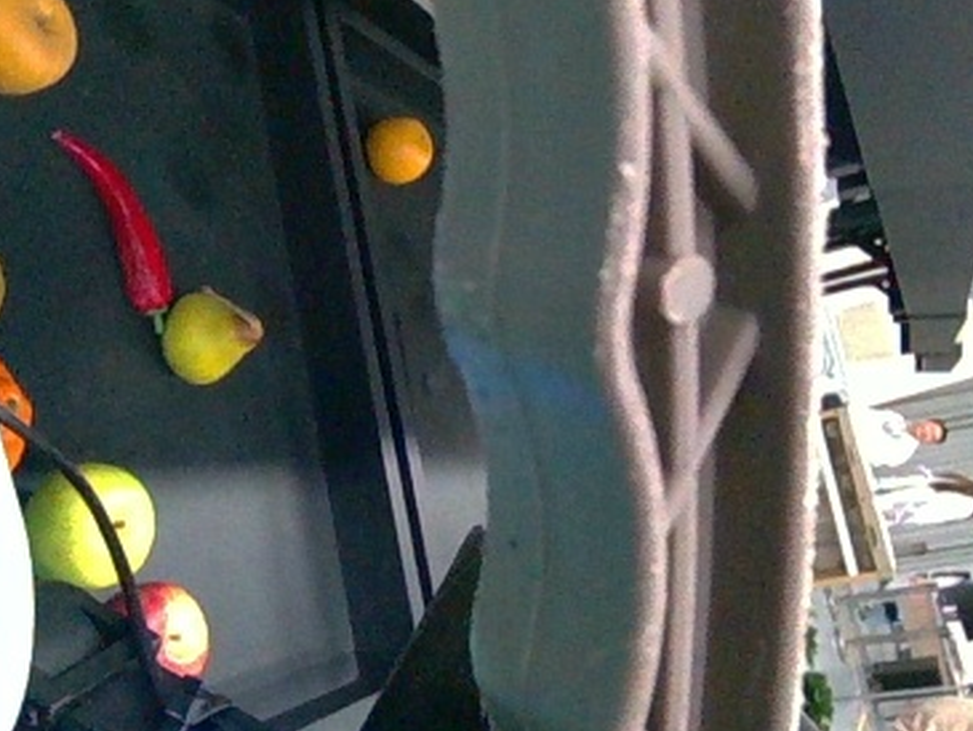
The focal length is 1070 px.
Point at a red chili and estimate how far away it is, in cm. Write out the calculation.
Pixel: (115, 220)
Edges: (82, 136), (163, 310)
Size in the image = √((163 − 82)² + (310 − 136)²) = 192 px
Physical size ≈ 13.8 cm
Distance = focal length × physical size / size in the image = 1070 × 13.8 / 192 = 76.9 cm
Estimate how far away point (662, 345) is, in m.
0.07
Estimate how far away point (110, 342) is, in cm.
75.8
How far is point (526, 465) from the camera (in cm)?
6.6
